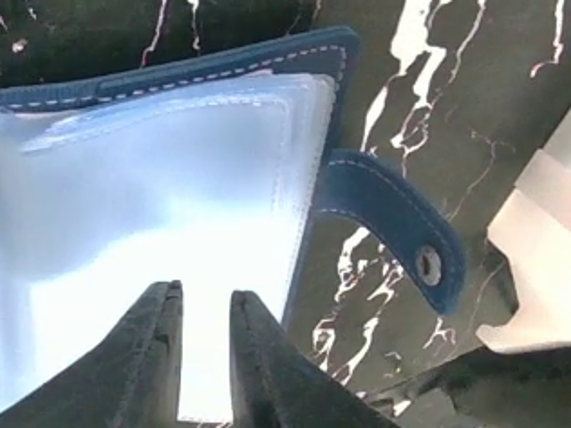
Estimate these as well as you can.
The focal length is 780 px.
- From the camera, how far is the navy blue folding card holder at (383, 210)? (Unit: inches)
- ~7.1 inches
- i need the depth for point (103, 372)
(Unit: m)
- ~0.096 meters
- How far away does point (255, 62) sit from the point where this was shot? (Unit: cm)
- ~14.7 centimeters
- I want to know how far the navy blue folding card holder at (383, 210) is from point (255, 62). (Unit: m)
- ~0.052 meters
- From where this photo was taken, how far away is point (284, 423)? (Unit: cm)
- ~8.2 centimeters
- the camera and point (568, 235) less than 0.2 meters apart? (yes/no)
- no
